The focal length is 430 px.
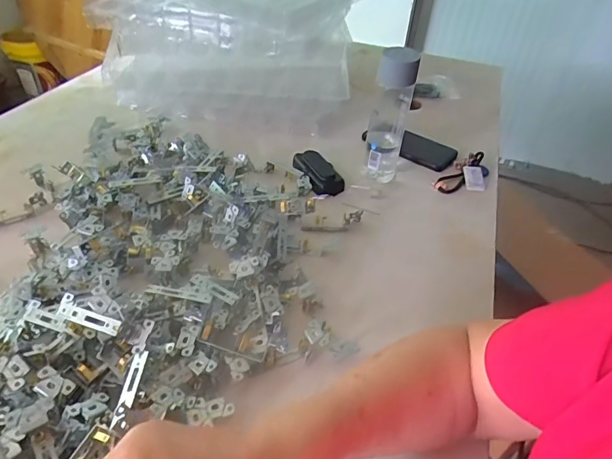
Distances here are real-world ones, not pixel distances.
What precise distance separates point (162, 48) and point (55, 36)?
194.5 cm

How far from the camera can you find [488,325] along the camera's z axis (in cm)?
38.3

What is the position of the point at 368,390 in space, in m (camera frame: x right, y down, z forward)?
(0.046, 0.118, 0.317)

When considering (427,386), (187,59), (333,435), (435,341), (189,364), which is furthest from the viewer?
(187,59)

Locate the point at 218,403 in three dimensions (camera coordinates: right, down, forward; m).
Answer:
(-0.080, 0.160, 0.399)

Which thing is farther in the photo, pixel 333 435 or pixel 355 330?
pixel 355 330

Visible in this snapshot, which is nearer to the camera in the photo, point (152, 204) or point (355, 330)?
point (355, 330)

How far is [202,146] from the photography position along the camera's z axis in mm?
729

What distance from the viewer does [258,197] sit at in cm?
63.7

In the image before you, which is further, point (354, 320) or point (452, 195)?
point (452, 195)

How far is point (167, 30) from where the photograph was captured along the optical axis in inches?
28.94

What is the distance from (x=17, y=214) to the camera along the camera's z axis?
599 mm

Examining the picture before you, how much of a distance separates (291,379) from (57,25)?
2.526 metres

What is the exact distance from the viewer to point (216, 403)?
398 millimetres

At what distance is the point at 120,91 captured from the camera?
0.798 m

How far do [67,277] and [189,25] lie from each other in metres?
0.457

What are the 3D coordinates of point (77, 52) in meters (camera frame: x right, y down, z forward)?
(-1.229, -0.951, 2.335)

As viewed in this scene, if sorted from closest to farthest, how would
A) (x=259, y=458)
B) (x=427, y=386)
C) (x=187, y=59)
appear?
1. (x=259, y=458)
2. (x=427, y=386)
3. (x=187, y=59)

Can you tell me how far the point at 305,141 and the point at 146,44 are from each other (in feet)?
1.113

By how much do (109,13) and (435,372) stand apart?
0.779 meters

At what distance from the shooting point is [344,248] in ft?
1.951

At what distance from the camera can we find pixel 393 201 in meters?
0.704

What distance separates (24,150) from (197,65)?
0.340 m
